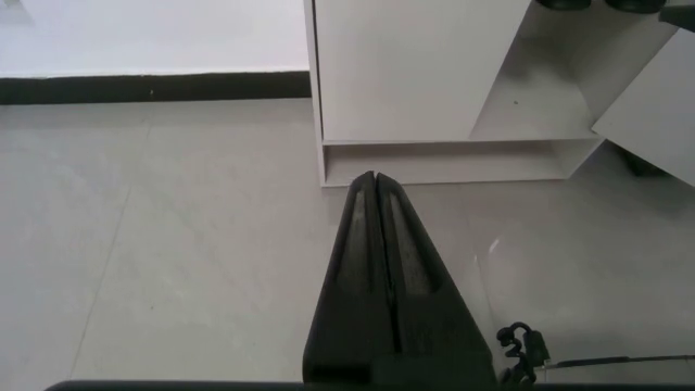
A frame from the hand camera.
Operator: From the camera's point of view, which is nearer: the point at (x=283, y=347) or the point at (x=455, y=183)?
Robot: the point at (x=283, y=347)
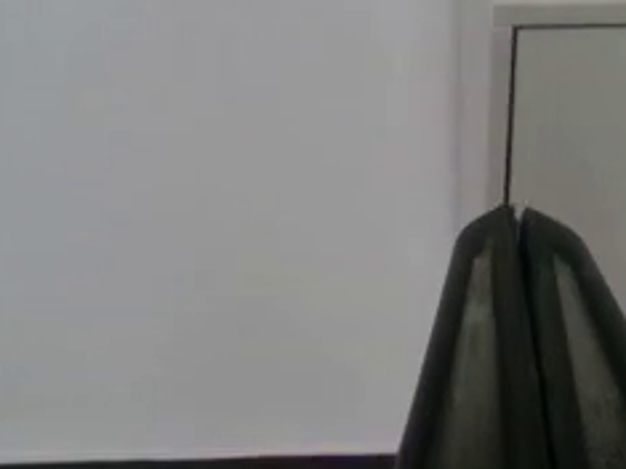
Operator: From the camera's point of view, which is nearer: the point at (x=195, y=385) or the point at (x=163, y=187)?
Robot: the point at (x=163, y=187)
